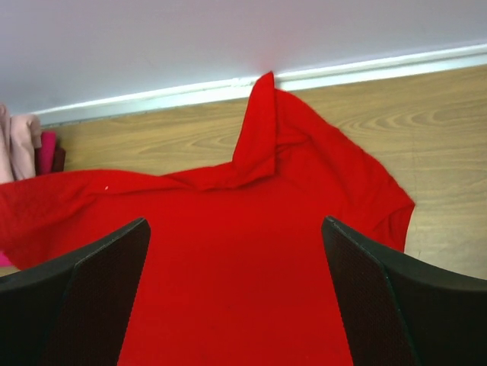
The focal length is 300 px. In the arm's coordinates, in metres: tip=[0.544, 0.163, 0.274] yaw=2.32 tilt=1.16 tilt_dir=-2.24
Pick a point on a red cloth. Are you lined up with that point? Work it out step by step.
Red cloth: pixel (236, 289)
Where the gripper would land if it went straight down: (305, 247)
Gap right in the image ≈ -0.094 m
Gap up in the image ≈ -0.052 m
Image right, in the arm's axes = (cos(yaw), sin(yaw)) = (cos(2.32), sin(2.32)) = (-0.681, 0.732)
Image up, in the arm's axes = (-sin(yaw), cos(yaw)) = (-0.732, -0.681)
Move = gap right × image right + gap up × image up = -0.094 × (-0.681, 0.732) + (-0.052) × (-0.732, -0.681) = (0.102, -0.033) m
New position = tip + move = (0.544, 0.163) + (0.102, -0.033) = (0.646, 0.130) m
Length of the move = √(0.102² + (-0.033)²) = 0.107 m
Lined up (within 0.02 m)? 0.107 ≥ 0.02, so no
